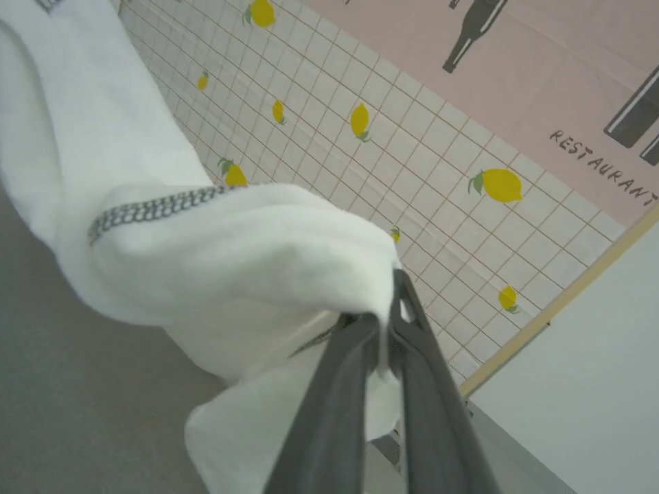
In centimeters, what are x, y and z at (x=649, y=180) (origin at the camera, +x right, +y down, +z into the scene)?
(45.1, -9.5, 41.9)

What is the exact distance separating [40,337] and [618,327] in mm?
871

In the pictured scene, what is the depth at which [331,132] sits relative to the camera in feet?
2.24

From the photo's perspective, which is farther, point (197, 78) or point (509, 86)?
point (197, 78)

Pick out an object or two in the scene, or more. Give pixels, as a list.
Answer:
- garment (205,253)

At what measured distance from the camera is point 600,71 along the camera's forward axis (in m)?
0.43

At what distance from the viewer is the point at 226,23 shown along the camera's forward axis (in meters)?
0.77

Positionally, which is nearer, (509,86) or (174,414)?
(174,414)

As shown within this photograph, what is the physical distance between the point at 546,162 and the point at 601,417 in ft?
1.96

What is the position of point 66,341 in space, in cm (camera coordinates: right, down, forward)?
(-17.8, 6.4, 24.5)

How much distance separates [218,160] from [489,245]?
0.67m

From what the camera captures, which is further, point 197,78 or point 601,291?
point 197,78

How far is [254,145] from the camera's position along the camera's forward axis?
0.80 m

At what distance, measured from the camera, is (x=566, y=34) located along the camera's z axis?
44.0cm

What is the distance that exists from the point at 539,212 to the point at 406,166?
242 mm

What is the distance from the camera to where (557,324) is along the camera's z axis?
26.72 inches

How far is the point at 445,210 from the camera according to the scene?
58.8cm

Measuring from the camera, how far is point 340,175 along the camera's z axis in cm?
69.2
